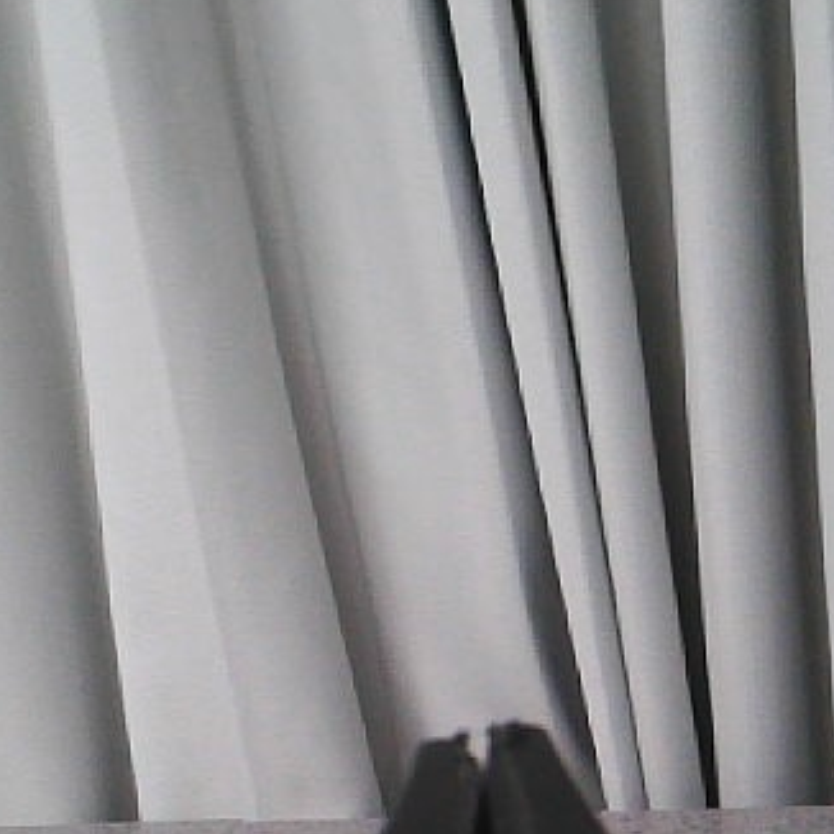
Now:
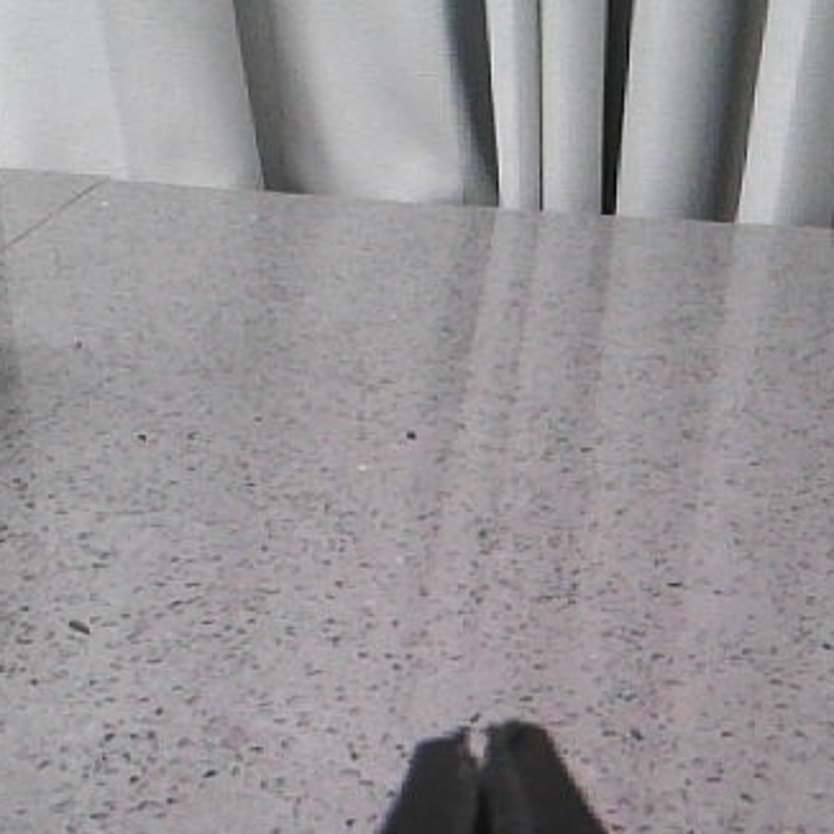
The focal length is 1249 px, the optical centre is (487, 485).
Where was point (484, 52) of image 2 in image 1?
[573, 666]
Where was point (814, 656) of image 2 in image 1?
out of view
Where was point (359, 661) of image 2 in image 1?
out of view
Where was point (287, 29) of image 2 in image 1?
[395, 666]
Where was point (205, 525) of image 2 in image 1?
out of view
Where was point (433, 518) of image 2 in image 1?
out of view
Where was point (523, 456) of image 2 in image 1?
out of view
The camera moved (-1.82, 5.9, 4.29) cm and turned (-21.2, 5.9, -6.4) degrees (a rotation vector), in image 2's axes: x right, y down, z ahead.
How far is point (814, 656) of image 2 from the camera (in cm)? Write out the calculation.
Match in image 1: out of view, so can't triangulate
Depth by eye ≈ 27.6 cm
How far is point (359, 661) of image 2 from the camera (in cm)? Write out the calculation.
Match in image 1: out of view, so can't triangulate
Depth by eye ≈ 26.6 cm
